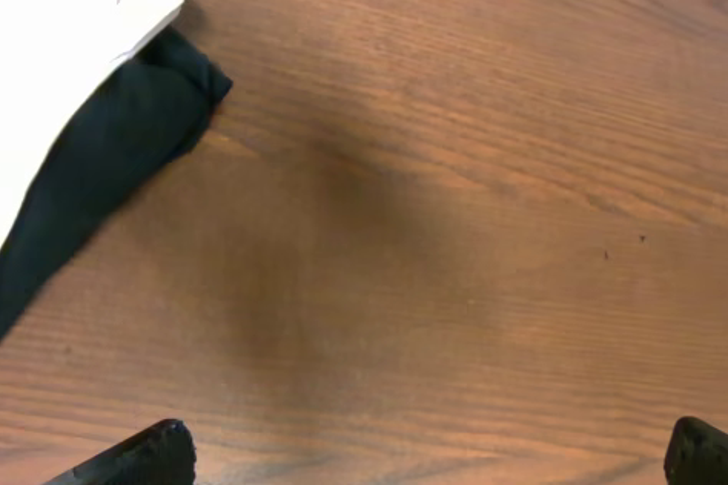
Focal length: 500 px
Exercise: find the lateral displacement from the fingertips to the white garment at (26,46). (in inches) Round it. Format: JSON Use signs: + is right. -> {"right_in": -7}
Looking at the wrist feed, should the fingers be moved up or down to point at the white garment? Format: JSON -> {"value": "up"}
